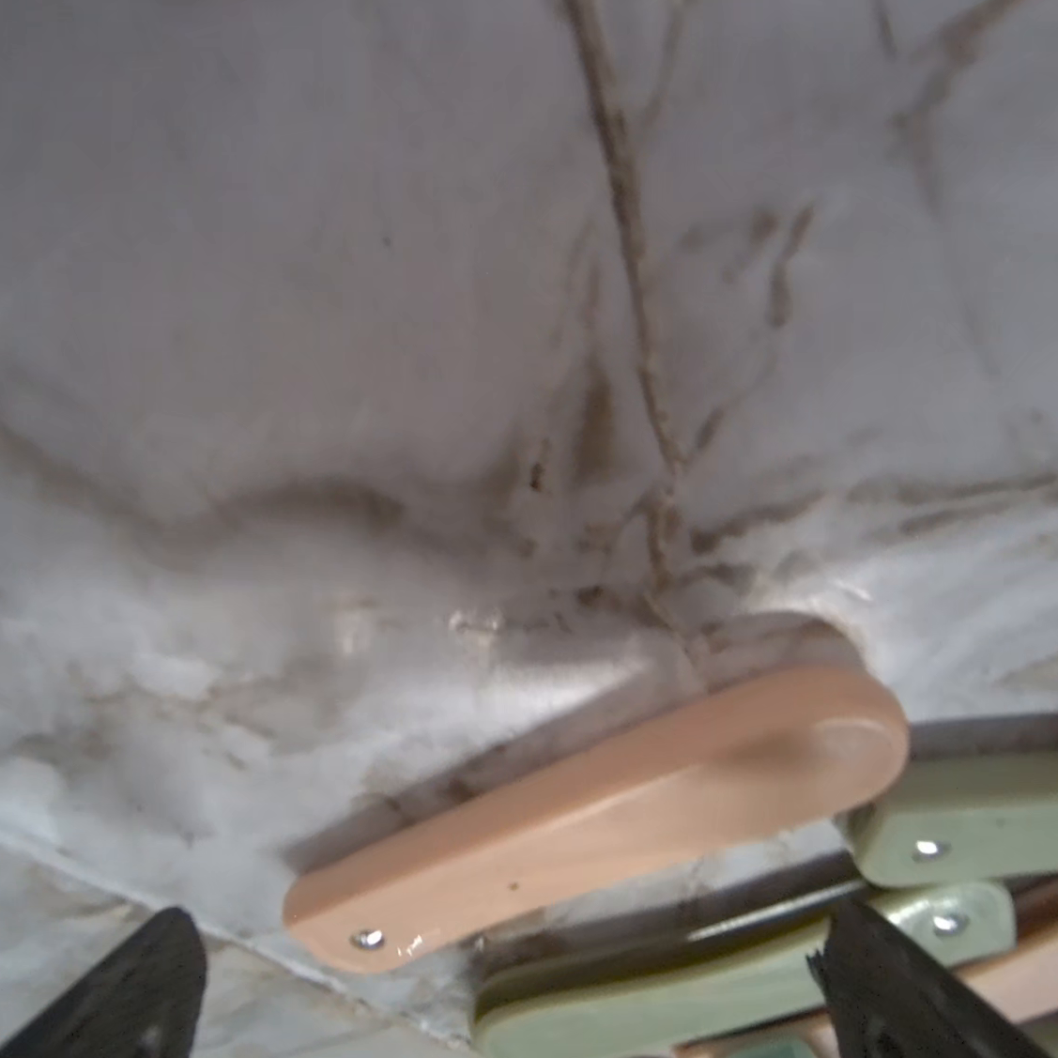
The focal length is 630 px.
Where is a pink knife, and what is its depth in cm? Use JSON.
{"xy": [598, 821], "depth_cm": 9.1}
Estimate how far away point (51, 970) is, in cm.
12.1
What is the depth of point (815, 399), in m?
0.074
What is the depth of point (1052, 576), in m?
0.086
